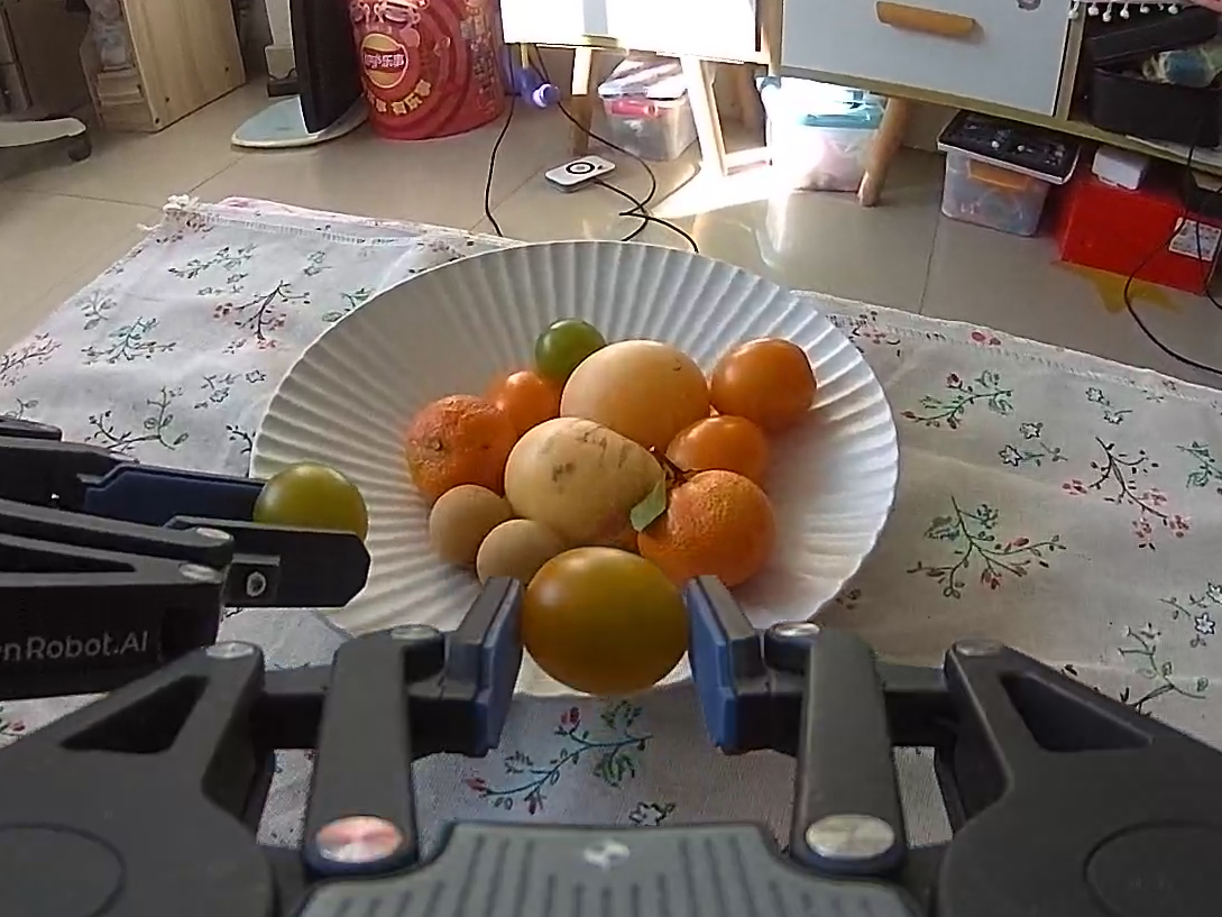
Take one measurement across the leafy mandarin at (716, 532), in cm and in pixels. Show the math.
True size: about 3.2 cm
Endpoints: (668, 498), (764, 566)
Size in pixels = sqrt((764 - 668)^2 + (566 - 498)^2) = 118 px
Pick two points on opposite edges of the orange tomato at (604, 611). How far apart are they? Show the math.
True size: about 2.5 cm
Endpoints: (604, 547), (604, 695)
Size in pixels = 695 - 547 = 148 px
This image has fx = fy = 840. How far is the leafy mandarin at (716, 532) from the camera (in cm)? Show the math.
Distance = focal length * true size / size in pixels = 840 * 3.2 / 118 = 22.8 cm
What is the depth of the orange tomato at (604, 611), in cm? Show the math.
Distance = focal length * true size / size in pixels = 840 * 2.5 / 148 = 14.2 cm
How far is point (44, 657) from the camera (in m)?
0.10
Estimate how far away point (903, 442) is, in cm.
30.7
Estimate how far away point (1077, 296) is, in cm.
93.8
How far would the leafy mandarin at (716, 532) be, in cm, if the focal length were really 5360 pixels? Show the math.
Distance = focal length * true size / size in pixels = 5360 * 3.2 / 118 = 145.4 cm
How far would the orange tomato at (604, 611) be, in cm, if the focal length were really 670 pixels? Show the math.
Distance = focal length * true size / size in pixels = 670 * 2.5 / 148 = 11.3 cm
